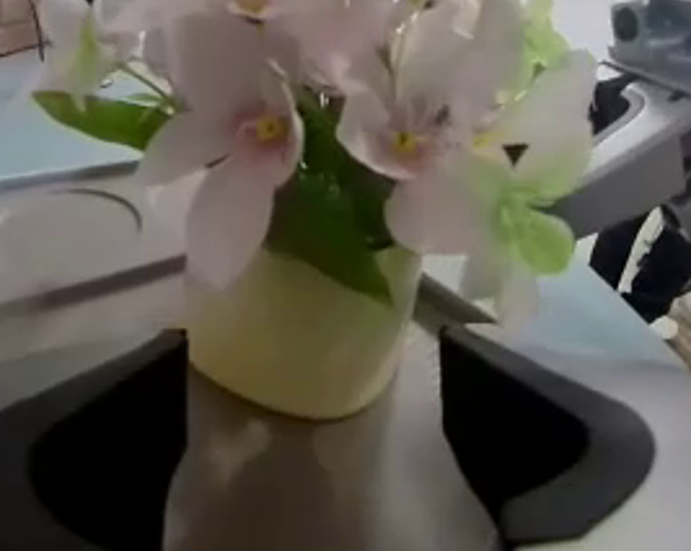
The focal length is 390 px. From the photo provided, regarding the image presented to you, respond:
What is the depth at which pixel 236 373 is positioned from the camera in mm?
152

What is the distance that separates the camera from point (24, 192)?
202 mm

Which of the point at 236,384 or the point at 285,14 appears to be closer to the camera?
the point at 285,14

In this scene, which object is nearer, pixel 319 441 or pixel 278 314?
pixel 278 314

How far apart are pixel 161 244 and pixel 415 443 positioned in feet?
0.541

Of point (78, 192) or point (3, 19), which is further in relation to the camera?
point (3, 19)

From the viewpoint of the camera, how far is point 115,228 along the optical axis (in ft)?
0.689

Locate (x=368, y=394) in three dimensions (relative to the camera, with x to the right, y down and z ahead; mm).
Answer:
(10, 49, 168)

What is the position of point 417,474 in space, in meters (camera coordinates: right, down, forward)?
(0.029, 0.079, 0.157)

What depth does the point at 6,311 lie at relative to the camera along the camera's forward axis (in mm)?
147

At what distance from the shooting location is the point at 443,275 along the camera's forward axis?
24.1cm

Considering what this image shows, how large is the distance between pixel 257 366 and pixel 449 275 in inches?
5.46

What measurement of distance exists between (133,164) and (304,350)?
8.34 inches

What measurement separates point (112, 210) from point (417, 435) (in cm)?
21.0

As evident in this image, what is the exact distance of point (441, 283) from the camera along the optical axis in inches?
9.15

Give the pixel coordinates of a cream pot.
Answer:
[301, 324]

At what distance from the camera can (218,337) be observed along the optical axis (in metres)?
0.148

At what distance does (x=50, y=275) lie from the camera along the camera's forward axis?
170 mm
